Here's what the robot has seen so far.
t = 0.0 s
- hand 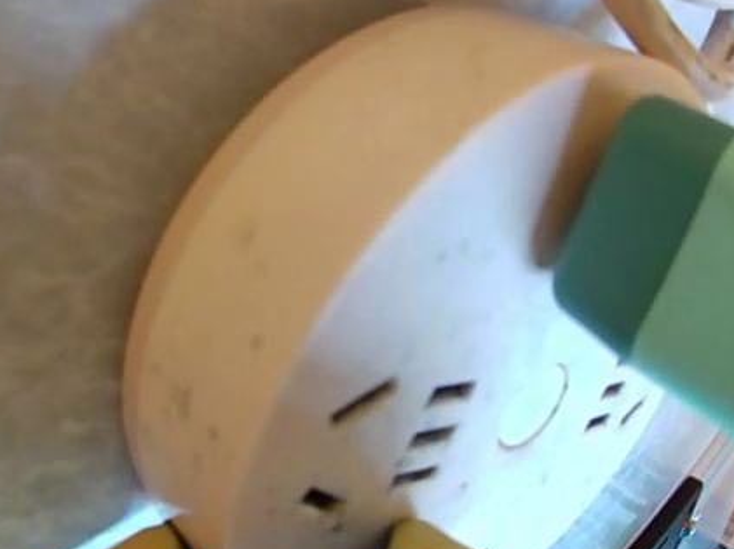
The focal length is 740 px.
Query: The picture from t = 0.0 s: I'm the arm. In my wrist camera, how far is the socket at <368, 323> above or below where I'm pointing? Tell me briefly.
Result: Nudge it 4.2 cm up.
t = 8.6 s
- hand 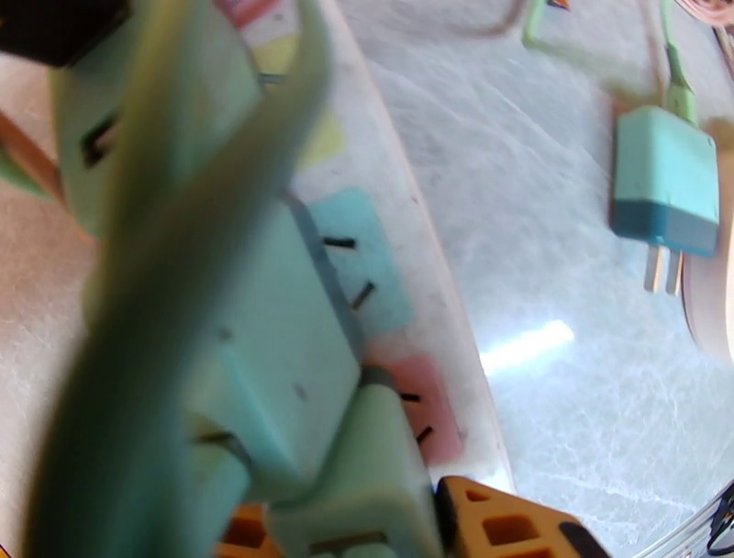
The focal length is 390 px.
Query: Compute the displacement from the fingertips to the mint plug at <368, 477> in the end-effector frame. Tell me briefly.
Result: Shift 0.3 cm left, 3.4 cm up and 2.2 cm back.
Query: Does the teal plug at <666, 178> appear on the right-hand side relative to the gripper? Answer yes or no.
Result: Yes
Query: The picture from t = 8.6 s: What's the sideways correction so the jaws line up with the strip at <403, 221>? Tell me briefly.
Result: Approximately 0.5 cm right.
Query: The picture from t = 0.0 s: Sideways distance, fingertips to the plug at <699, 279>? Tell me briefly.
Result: I'd say 3.9 cm right.
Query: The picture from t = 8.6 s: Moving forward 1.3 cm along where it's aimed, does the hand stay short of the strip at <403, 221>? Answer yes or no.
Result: Yes
